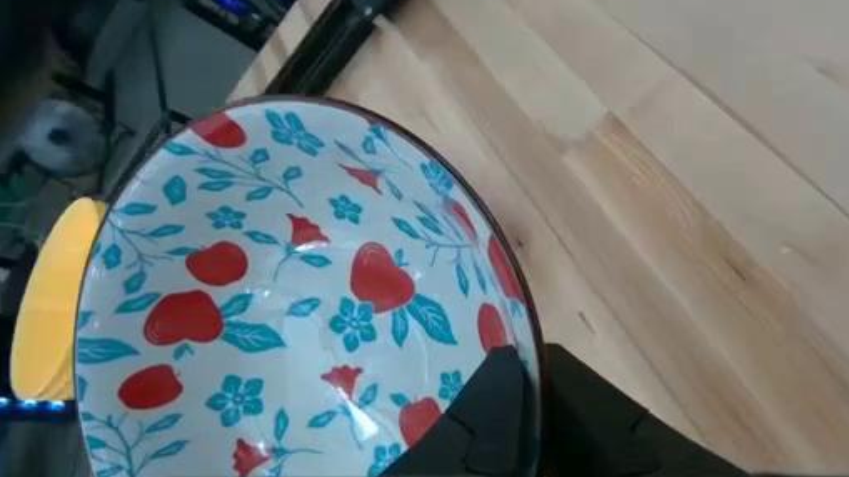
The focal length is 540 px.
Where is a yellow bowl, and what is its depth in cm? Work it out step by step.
Position in the image: (42, 356)
Edges: (37, 397), (71, 205)
Size in pixels = √((71 - 37)² + (397 - 205)²) = 195 px
Real size ≈ 11.6 cm
Depth = focal length × real size / size in pixels = 540 × 11.6 / 195 = 32.1 cm
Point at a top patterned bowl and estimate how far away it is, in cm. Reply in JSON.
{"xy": [302, 299], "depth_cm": 15.1}
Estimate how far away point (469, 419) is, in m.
0.073
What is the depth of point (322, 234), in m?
0.144
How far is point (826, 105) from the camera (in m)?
0.274
